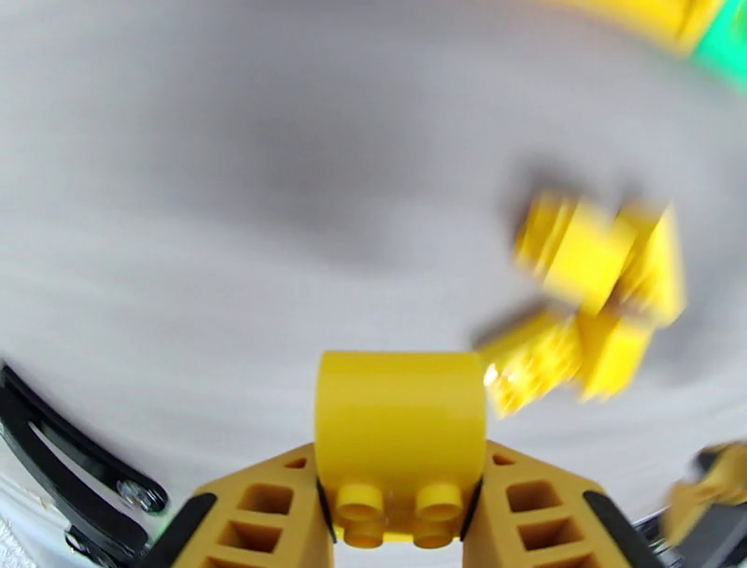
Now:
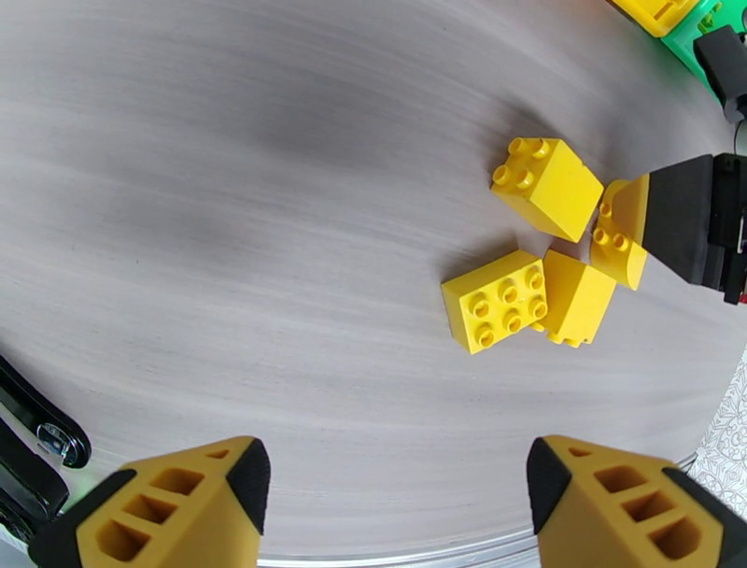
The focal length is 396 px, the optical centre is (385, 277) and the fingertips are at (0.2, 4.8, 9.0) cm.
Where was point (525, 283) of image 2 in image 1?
[554, 346]
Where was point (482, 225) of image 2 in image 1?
[510, 292]
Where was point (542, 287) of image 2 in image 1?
[575, 342]
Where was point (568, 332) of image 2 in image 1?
[600, 385]
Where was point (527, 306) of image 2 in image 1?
[557, 366]
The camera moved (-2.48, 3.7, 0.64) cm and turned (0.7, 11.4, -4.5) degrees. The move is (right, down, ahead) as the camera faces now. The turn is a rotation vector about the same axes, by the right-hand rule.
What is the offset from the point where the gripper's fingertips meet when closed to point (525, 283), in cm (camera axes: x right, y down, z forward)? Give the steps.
Same point in image 1: (554, 346)
Lens distortion: too large to triangulate
Depth ≈ 18.0 cm
Right of the camera ≈ 6.7 cm
Down from the camera ≈ 0.3 cm
From the fingertips = (right, down, depth) - fingertips = (6.7, 0.3, 18.0) - (0.2, 4.8, 9.0) = (6.5, -4.5, 9.0) cm
Between the fingers? no
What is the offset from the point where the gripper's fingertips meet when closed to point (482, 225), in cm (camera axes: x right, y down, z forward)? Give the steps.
Same point in image 1: (510, 292)
Lens distortion: small
With the camera's turn undone = (510, 292) rotated by (-0.7, -11.4, 4.5) degrees = (426, 303)
Disparity in y = 303 - 225 = 78 px
Pixels from centre = 303 - 277 = 26 px
Depth = (focal length × move down - pixels from centre × move ahead) / disparity = (396 × 3.7 - 26 × 0.64) / 78 = (1465.2 - 16.64) / 78 = 1448.56 / 78 = 18.6 cm
Right of the camera ≈ 4.7 cm
Down from the camera ≈ -2.5 cm
From the fingertips = (right, down, depth) - fingertips = (4.7, -2.5, 18.6) - (0.2, 4.8, 9.0) = (4.5, -7.3, 9.6) cm
Between the fingers? no
